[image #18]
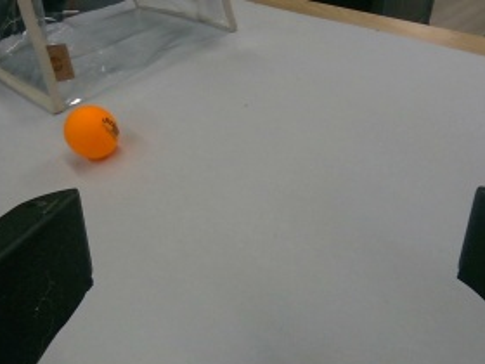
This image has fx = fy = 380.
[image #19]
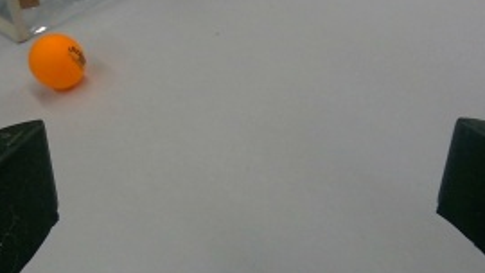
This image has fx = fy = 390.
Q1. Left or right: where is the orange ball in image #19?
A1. Left.

